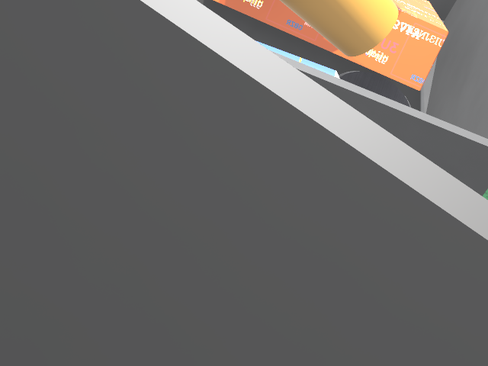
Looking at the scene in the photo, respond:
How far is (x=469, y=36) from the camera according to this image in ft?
3.989

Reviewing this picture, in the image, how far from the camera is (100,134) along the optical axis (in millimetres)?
628

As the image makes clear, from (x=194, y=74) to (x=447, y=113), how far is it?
64.2 cm

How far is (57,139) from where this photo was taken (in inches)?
25.50

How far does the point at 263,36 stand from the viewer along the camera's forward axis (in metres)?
1.270

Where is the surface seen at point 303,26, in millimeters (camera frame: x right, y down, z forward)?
(52, -138, 1153)

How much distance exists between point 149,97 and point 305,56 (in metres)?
0.689

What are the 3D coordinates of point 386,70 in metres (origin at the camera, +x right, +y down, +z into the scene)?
(0.127, -0.100, 1.163)

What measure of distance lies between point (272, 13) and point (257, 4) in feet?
0.051

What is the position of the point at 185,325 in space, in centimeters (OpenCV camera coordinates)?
(-3.0, 7.4, 68.1)

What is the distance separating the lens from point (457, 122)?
1.128 meters

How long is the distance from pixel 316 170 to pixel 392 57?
0.609 m

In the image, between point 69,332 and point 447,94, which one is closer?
point 69,332

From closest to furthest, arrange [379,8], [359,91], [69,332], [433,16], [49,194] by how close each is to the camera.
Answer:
[49,194] < [69,332] < [359,91] < [379,8] < [433,16]

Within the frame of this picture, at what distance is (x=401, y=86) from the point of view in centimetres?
128.8

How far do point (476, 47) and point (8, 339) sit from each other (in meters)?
0.563

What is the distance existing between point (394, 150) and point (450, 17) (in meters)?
0.818

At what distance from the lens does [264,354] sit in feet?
2.167

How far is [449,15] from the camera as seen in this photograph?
1.353 metres

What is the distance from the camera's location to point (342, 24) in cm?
105.5

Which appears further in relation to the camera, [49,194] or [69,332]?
[69,332]

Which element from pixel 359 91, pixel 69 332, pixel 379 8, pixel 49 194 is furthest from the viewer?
pixel 379 8
